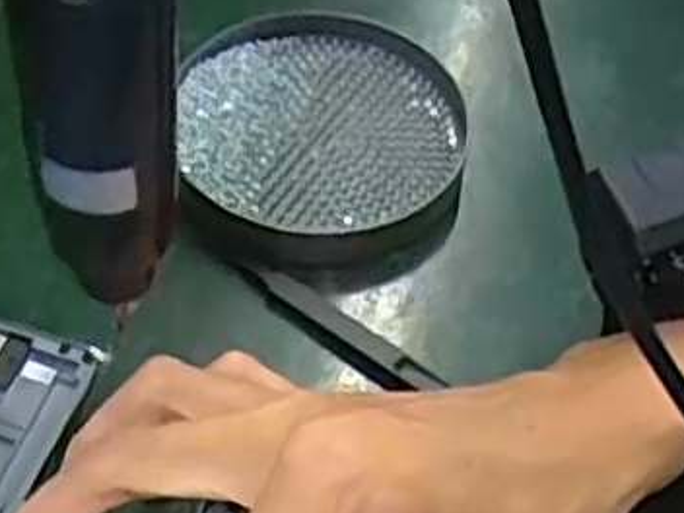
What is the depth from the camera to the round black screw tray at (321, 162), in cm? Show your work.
Edge pixels: (176, 137), (467, 137)
True span across the view ≈ 11.1 cm
Apparent span = 467 - 176 = 291 px
Focal length ≈ 1200 px
Depth = focal length · true span / apparent span = 1200 · 11.1 / 291 = 45.8 cm
